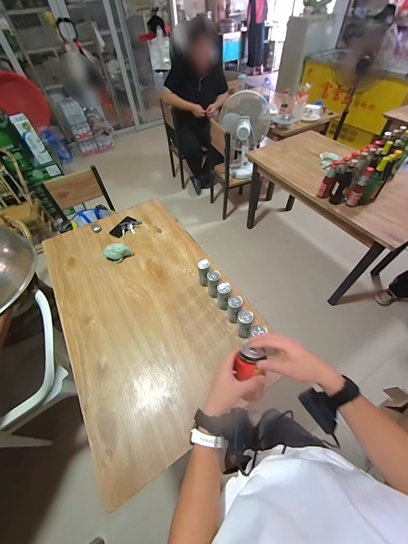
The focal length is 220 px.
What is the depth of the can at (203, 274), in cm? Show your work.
Edge pixels: (203, 259), (203, 286)
Actual span ≈ 11.8 cm
Span in pixels = 286 − 259 = 27 px
Distance from the camera = focal length × actual span / span in pixels = 220 × 11.8 / 27 = 96.1 cm
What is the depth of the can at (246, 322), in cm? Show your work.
Edge pixels: (247, 310), (240, 337)
Actual span ≈ 10.2 cm
Span in pixels = √((247 − 240)² + (337 − 310)²) = 28 px
Distance from the camera = focal length × actual span / span in pixels = 220 × 10.2 / 28 = 80.1 cm
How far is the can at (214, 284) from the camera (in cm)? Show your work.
Edge pixels: (213, 270), (213, 298)
Actual span ≈ 11.5 cm
Span in pixels = 298 − 270 = 28 px
Distance from the camera = focal length × actual span / span in pixels = 220 × 11.5 / 28 = 90.4 cm
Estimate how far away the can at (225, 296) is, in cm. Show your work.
Edge pixels: (224, 281), (223, 310)
Actual span ≈ 11.2 cm
Span in pixels = √((224 − 223)² + (310 − 281)²) = 29 px
Distance from the camera = focal length × actual span / span in pixels = 220 × 11.2 / 29 = 85.0 cm
